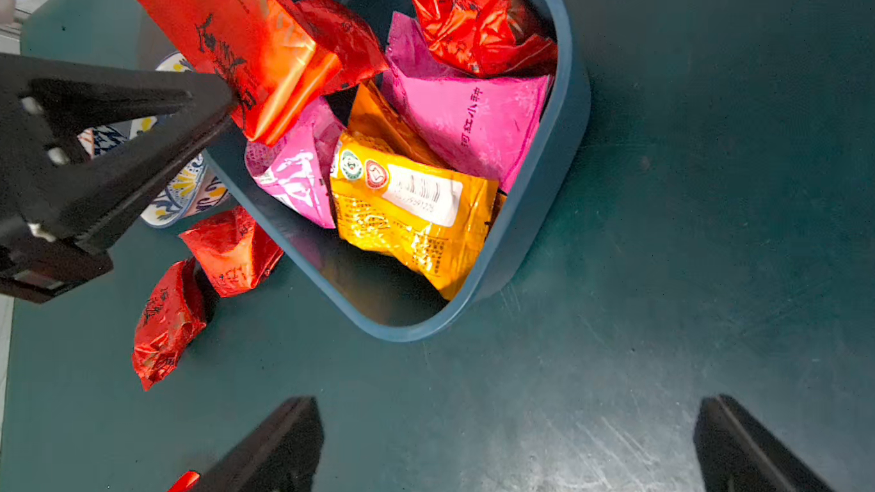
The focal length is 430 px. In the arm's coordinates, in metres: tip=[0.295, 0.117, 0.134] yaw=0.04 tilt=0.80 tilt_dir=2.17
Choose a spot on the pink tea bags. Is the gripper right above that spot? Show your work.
Pink tea bags: pixel (468, 119)
Spot straight below the gripper: (617, 349)
Offset right in the image ≈ -0.054 m
Offset up in the image ≈ 0.100 m
Image right, in the arm's axes = (cos(yaw), sin(yaw)) = (cos(0.04), sin(0.04)) = (0.999, 0.040)
Image up, in the arm's axes = (-sin(yaw), cos(yaw)) = (-0.040, 0.999)
Move = offset right × image right + offset up × image up = -0.054 × (0.999, 0.040) + 0.100 × (-0.040, 0.999) = (-0.058, 0.098) m
Goal = tip + move = (0.295, 0.117) + (-0.058, 0.098) = (0.237, 0.215) m
Distance to move = √((-0.058)² + 0.098²) = 0.114 m
Lined up (within 0.02 m)? 0.114 ≥ 0.02, so no
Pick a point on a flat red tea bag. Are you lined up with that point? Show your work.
Flat red tea bag: pixel (228, 14)
Spot straight below the gripper: (617, 349)
Offset right in the image ≈ -0.130 m
Offset up in the image ≈ 0.133 m
Image right, in the arm's axes = (cos(yaw), sin(yaw)) = (cos(0.04), sin(0.04)) = (0.999, 0.040)
Image up, in the arm's axes = (-sin(yaw), cos(yaw)) = (-0.040, 0.999)
Move = offset right × image right + offset up × image up = -0.130 × (0.999, 0.040) + 0.133 × (-0.040, 0.999) = (-0.135, 0.128) m
Goal = tip + move = (0.295, 0.117) + (-0.135, 0.128) = (0.160, 0.245) m
Distance to move = √((-0.135)² + 0.128²) = 0.186 m
Lined up (within 0.02 m)? 0.186 ≥ 0.02, so no
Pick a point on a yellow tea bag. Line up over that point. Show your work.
Yellow tea bag: pixel (410, 206)
Spot straight below the gripper: (617, 349)
Offset right in the image ≈ -0.078 m
Offset up in the image ≈ 0.061 m
Image right, in the arm's axes = (cos(yaw), sin(yaw)) = (cos(0.04), sin(0.04)) = (0.999, 0.040)
Image up, in the arm's axes = (-sin(yaw), cos(yaw)) = (-0.040, 0.999)
Move = offset right × image right + offset up × image up = -0.078 × (0.999, 0.040) + 0.061 × (-0.040, 0.999) = (-0.080, 0.058) m
Goal = tip + move = (0.295, 0.117) + (-0.080, 0.058) = (0.215, 0.175) m
Distance to move = √((-0.080)² + 0.058²) = 0.099 m
Lined up before the move (within 0.02 m)? 0.099 ≥ 0.02, so no
